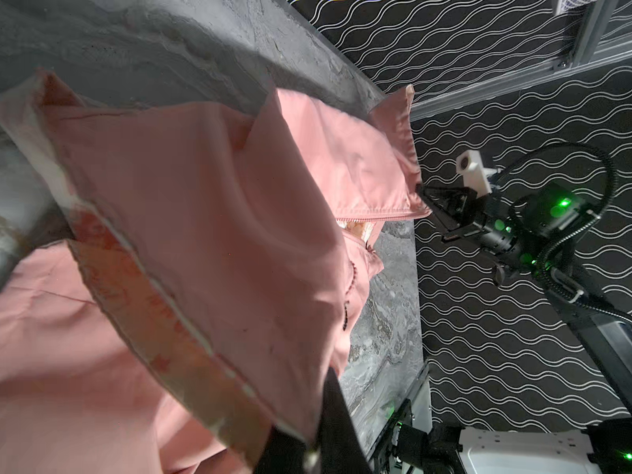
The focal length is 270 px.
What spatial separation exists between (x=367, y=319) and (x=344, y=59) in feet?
1.61

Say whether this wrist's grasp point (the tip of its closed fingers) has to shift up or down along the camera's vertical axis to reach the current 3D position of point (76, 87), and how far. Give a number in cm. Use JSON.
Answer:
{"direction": "up", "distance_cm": 15.0}

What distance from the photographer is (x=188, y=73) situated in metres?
0.26

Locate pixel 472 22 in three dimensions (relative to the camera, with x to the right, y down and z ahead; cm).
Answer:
(30.6, -39.1, 49.8)

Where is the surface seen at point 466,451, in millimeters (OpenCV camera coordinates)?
(272, 361, 488)

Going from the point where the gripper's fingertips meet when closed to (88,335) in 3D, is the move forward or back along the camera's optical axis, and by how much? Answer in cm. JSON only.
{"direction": "forward", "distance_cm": 8.8}

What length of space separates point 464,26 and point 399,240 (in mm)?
448

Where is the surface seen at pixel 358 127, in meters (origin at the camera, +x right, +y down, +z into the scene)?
(0.058, -0.142, 0.359)

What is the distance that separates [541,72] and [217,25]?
779 mm

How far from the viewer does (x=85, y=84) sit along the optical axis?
0.19m

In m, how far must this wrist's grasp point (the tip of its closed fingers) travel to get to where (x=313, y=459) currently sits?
0.04

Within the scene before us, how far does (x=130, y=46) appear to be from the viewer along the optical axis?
21.7cm

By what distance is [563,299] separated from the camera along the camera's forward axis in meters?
0.37

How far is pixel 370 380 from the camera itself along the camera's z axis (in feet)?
1.74

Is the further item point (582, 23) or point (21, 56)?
point (582, 23)

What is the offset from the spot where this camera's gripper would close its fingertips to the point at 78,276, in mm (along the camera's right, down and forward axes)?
(-158, -23, 81)

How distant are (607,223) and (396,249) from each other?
0.48m

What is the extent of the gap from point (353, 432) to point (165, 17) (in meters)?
0.33

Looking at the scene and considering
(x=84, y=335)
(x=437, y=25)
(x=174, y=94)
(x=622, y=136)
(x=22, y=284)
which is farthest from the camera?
(x=622, y=136)

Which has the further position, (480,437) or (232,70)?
(480,437)

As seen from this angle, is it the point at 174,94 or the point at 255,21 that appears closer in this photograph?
the point at 174,94

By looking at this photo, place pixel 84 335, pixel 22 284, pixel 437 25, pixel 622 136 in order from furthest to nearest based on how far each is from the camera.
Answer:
pixel 622 136 → pixel 437 25 → pixel 84 335 → pixel 22 284

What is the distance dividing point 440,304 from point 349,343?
468 mm

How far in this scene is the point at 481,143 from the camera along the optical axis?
2.425 ft

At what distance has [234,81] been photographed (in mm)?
300

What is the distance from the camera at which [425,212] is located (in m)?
0.43

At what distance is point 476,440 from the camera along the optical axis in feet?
1.63
